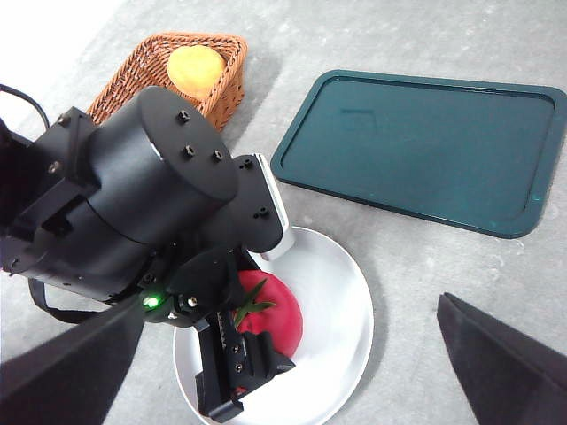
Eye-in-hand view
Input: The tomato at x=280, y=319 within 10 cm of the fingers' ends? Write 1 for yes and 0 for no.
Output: 0
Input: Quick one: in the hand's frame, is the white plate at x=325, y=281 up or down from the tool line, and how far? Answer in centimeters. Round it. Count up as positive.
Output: -12
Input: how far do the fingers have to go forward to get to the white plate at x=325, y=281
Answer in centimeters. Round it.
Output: 21
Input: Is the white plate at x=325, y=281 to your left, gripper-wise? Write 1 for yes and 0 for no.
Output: 0
